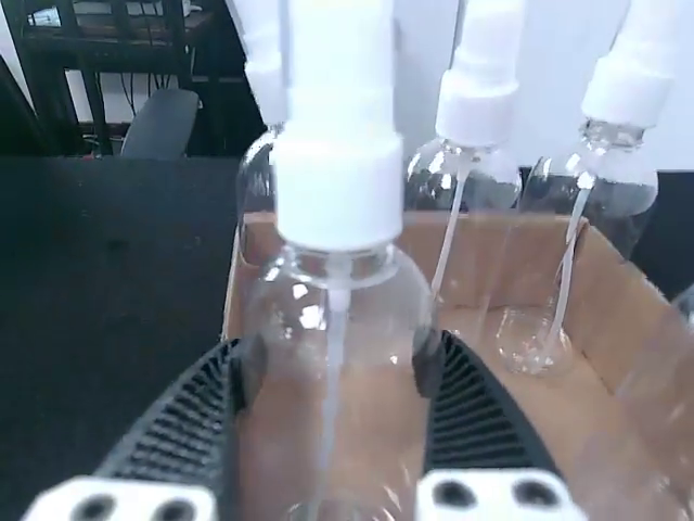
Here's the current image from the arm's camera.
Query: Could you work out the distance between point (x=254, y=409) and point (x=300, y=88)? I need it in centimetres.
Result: approx. 6.8 cm
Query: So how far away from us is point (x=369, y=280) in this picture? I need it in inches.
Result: approx. 4.0 in
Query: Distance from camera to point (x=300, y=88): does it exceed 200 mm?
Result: no
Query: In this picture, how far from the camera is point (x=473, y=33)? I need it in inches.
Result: approx. 5.1 in
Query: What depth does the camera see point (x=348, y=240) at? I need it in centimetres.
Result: approx. 9.5 cm
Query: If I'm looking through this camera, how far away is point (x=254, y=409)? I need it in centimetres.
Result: approx. 10.8 cm
